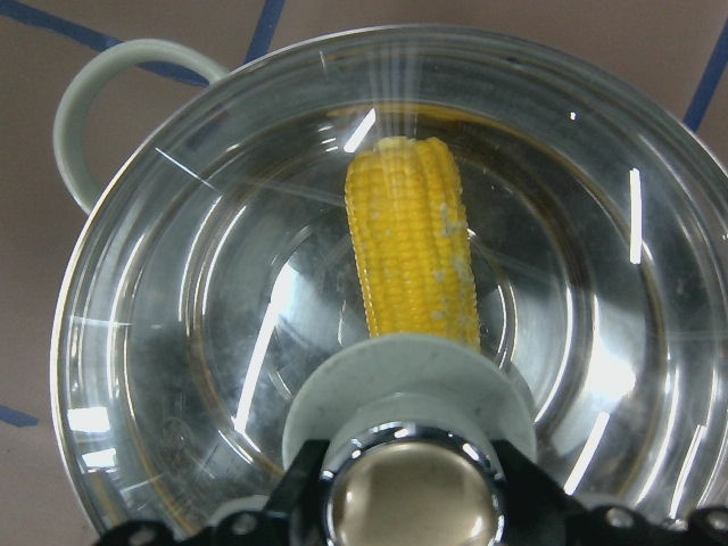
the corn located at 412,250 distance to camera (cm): 22
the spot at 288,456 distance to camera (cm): 14
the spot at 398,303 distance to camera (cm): 22
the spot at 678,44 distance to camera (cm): 29
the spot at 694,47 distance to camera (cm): 29
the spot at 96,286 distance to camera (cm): 18
